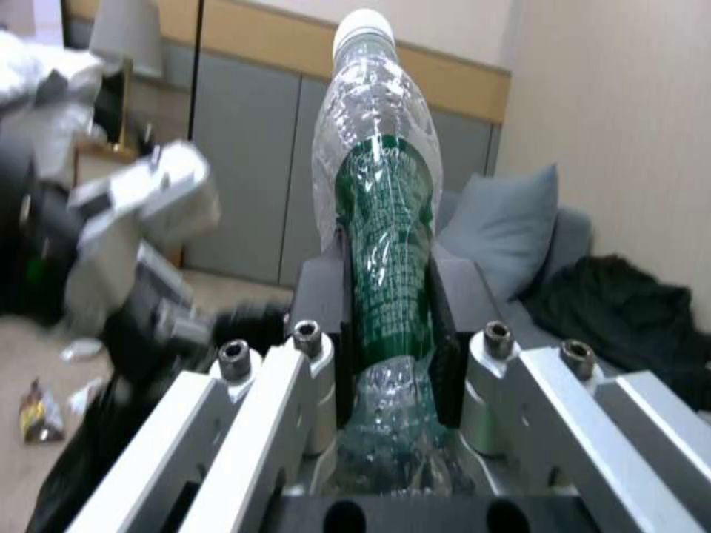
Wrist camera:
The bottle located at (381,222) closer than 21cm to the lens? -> yes
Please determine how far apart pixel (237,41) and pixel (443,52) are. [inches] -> about 40.4in
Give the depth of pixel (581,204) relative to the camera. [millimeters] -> about 1299mm
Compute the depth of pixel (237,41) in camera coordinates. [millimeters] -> about 1699mm
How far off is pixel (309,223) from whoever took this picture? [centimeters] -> about 193.0cm
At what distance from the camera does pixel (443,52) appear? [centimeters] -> about 186.3cm
